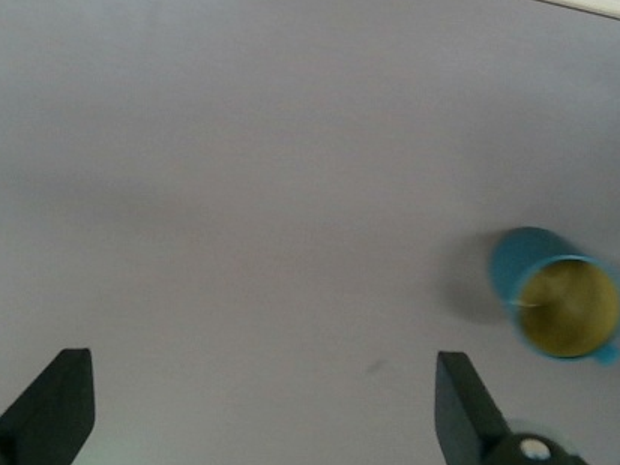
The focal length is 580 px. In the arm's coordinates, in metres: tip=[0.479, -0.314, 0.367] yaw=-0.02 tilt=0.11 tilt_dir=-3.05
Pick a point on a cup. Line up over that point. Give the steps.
Cup: pixel (560, 296)
Where the gripper would land: (334, 190)
Offset right in the image ≈ 0.193 m
Offset up in the image ≈ -0.088 m
Image right, in the arm's axes = (cos(yaw), sin(yaw)) = (cos(-0.02), sin(-0.02)) = (1.000, -0.020)
Image up, in the arm's axes = (-sin(yaw), cos(yaw)) = (0.020, 1.000)
Move = offset right × image right + offset up × image up = 0.193 × (1.000, -0.020) + (-0.088) × (0.020, 1.000) = (0.191, -0.092) m
New position = tip + move = (0.479, -0.314) + (0.191, -0.092) = (0.670, -0.406) m
Length of the move = √(0.191² + (-0.092)²) = 0.212 m
Already lined up (within 0.02 m)? 0.212 ≥ 0.02, so no
